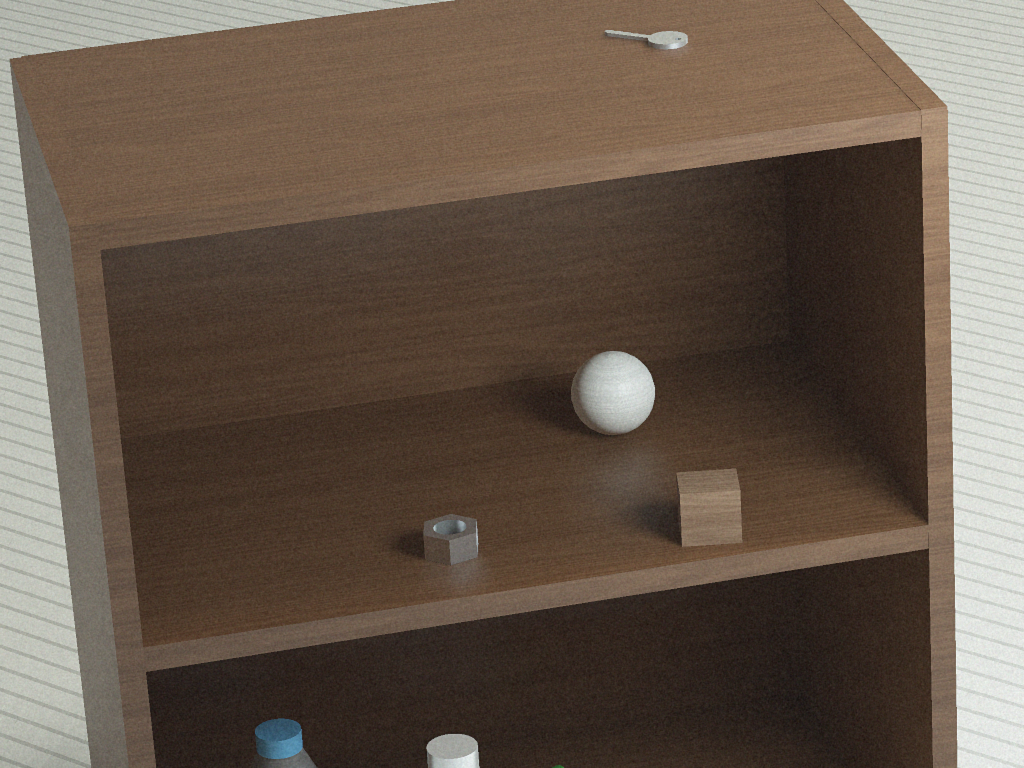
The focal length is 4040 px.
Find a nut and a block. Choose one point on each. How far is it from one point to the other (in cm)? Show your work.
Nut: pixel (450, 539), depth ≈ 244.7 cm
Block: pixel (709, 507), depth ≈ 244.8 cm
Gap in the image plane ≈ 15.8 cm
Depth gap = 244.8 - 244.7 = 0.1 cm
Total distance = √(gap in the image plane² + depth gap²) = √(15.8² + 0.1²) = 15.8 cm
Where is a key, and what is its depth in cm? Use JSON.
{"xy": [655, 38], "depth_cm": 248.8}
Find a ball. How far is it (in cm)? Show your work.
Location: (613, 393)
Edge pixels: (571, 393), (654, 393)
Apparent size = 654 - 571 = 83 px
Real size ≈ 5.3 cm
Depth = focal length × real size / apparent size = 4040 × 5.3 / 83 = 258.0 cm
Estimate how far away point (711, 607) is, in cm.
280.0
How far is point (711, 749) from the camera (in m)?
2.774
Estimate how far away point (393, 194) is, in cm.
230.2
